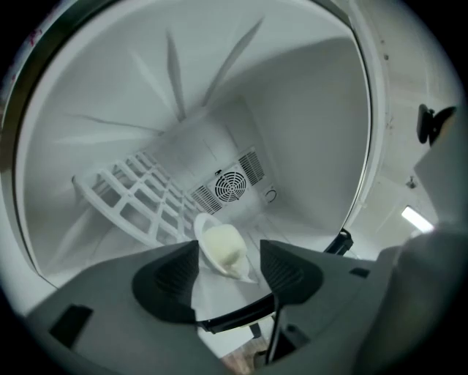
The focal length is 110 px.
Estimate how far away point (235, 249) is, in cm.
14.8
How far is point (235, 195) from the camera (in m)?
0.28
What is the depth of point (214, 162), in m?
0.23
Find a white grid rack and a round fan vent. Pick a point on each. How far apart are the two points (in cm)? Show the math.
White grid rack: at (134, 192), depth ~ 8.4 cm
Round fan vent: at (229, 187), depth ~ 26.5 cm
Difference across the image ~ 8.6 cm
Depth difference = 26.5 - 8.4 = 18.1 cm
Distance = sqrt(difference across the image**2 + depth difference**2) = sqrt(8.6**2 + 18.1**2) = 20.0 cm
